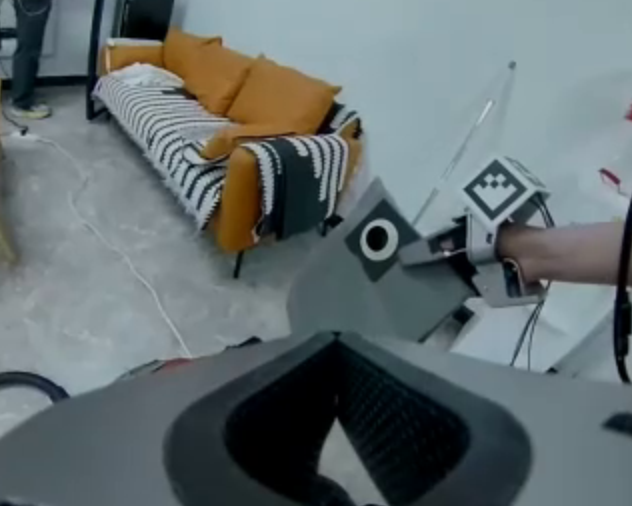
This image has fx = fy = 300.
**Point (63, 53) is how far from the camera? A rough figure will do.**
Approximately 1.8 m

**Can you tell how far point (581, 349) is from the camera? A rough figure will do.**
Approximately 0.9 m

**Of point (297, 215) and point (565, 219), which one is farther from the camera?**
Point (297, 215)

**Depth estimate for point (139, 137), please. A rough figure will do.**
Approximately 1.2 m

